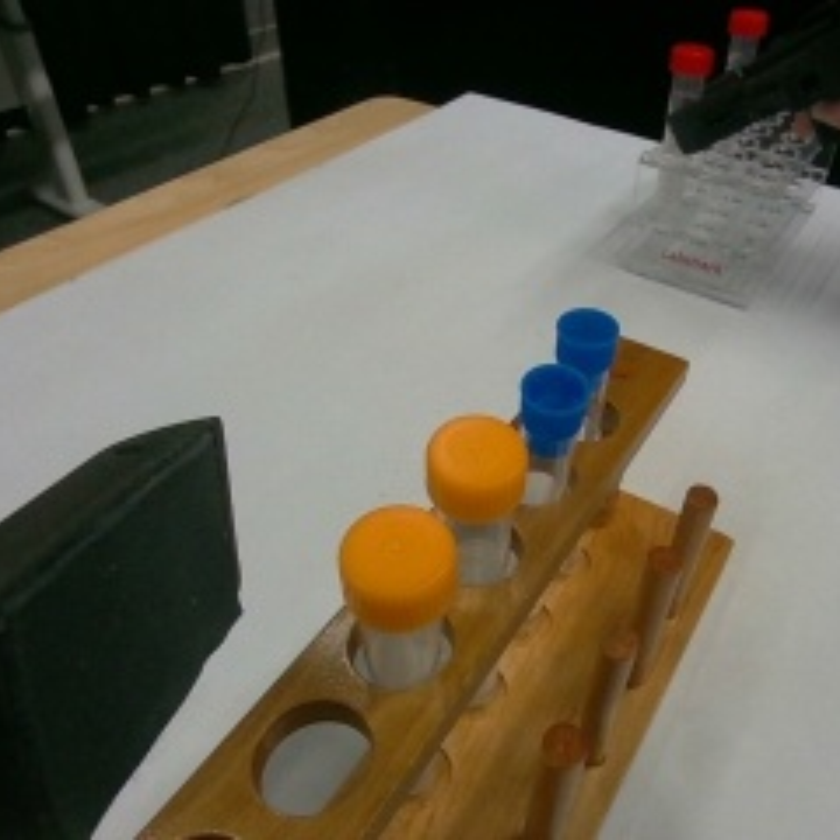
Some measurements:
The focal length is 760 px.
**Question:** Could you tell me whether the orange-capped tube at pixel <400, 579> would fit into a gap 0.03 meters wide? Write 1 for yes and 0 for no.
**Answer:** 1

